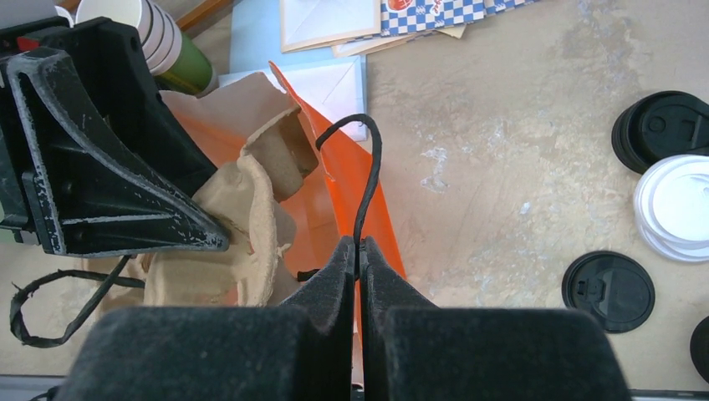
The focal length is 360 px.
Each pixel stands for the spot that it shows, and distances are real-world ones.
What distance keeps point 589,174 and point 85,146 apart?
0.468 meters

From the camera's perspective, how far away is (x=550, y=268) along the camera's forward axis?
42.1 centimetres

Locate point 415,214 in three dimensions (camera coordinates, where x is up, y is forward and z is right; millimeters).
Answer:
(-10, 463, 68)

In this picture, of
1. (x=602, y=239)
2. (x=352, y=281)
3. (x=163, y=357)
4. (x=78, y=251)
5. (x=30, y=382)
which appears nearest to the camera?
(x=163, y=357)

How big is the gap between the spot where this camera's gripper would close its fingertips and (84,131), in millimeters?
127

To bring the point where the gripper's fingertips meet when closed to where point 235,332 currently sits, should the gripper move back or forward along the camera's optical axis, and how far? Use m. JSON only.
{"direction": "back", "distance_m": 0.117}

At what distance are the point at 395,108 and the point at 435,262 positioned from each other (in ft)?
0.682

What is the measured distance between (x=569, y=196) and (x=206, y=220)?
39.9 cm

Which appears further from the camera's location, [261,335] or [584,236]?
[584,236]

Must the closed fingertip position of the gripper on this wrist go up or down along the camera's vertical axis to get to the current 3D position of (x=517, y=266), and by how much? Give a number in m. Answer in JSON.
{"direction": "down", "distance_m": 0.056}

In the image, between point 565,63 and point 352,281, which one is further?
point 565,63

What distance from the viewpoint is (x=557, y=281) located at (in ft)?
1.370

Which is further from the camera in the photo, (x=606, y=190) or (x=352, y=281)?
(x=606, y=190)

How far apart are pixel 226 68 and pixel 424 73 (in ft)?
0.971

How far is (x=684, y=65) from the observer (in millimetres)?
409

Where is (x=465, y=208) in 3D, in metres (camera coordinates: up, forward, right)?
(-0.002, 0.449, 0.129)

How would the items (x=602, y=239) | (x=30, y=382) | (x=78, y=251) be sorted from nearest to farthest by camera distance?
(x=78, y=251)
(x=602, y=239)
(x=30, y=382)

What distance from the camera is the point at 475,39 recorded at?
46.6cm

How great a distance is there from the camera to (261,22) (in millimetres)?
536

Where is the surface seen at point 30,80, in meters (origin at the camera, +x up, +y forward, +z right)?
(0.048, 0.137, -0.126)

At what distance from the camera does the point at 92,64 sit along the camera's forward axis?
0.185 m

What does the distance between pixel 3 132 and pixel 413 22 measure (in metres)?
0.435

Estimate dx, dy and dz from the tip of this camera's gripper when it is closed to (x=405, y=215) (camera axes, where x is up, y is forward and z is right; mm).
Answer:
(4, 316, 58)

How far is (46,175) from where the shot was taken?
15.9cm

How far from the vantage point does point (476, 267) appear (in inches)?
17.31

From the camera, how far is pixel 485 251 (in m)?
0.439

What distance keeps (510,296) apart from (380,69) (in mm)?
335
